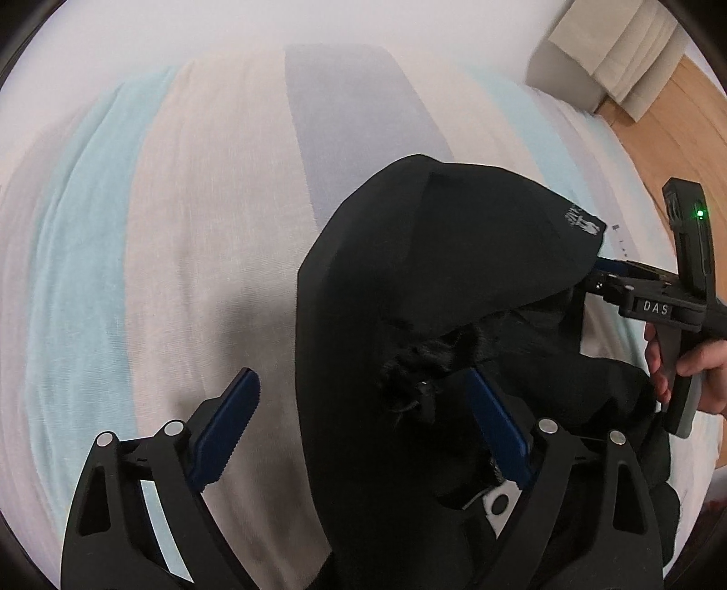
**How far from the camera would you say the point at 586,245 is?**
~13.9 cm

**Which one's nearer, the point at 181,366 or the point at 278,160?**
the point at 181,366

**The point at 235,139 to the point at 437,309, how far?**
~20.7 cm

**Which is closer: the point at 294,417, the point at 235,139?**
the point at 294,417

